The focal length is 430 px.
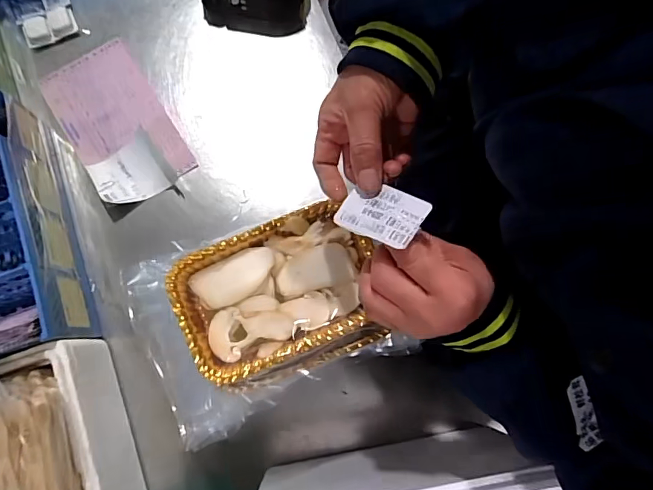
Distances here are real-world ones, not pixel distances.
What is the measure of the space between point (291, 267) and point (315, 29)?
437mm

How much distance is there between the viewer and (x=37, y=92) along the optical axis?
2.048 feet

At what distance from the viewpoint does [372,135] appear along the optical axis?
0.29 meters

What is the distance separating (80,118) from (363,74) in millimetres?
507

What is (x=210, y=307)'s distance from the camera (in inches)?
15.94

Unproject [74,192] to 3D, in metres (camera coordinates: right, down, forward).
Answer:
(-0.355, -0.074, 0.597)

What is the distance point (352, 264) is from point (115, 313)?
1.175 feet

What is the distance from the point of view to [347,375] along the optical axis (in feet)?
1.88

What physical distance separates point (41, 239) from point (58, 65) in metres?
0.30

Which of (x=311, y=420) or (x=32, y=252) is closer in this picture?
(x=32, y=252)

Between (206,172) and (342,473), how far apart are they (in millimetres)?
423

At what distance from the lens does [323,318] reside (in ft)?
1.34

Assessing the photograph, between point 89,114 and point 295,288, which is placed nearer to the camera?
point 295,288

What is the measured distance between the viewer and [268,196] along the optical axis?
606 millimetres

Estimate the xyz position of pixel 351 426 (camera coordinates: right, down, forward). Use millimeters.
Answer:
(31, 227, 546)

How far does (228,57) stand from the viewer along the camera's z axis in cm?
66.1

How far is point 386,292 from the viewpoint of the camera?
295mm

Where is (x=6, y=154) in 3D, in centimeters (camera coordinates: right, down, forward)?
(-37.3, -10.5, 49.2)

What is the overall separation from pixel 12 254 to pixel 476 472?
2.029 feet

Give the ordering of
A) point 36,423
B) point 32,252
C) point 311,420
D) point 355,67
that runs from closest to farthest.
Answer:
point 355,67, point 36,423, point 32,252, point 311,420

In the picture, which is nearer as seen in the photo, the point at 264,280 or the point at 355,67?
the point at 355,67

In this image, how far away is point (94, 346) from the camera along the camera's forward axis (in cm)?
55.0

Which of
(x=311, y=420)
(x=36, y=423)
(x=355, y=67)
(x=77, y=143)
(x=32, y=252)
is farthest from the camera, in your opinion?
(x=77, y=143)
